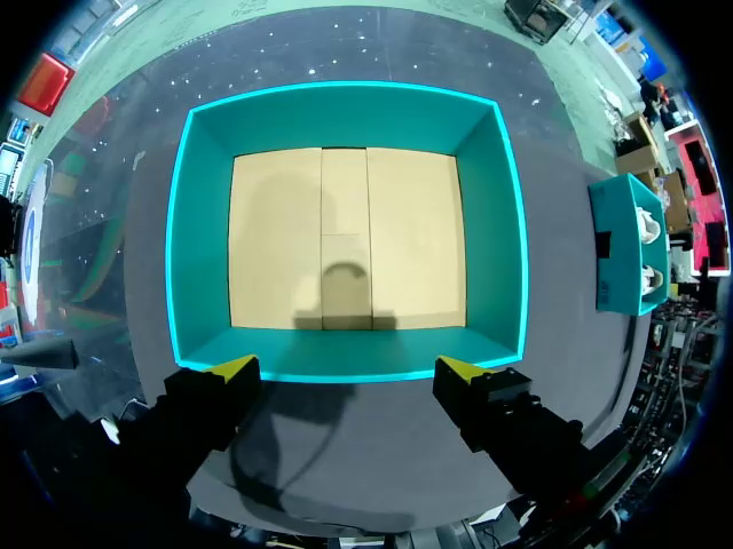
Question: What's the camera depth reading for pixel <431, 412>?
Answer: 34.6cm

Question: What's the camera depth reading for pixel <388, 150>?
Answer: 33.2cm

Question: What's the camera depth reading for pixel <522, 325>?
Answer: 20.7cm

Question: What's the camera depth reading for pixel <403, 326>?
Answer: 33.7cm

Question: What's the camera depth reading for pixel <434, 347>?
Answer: 26.0cm

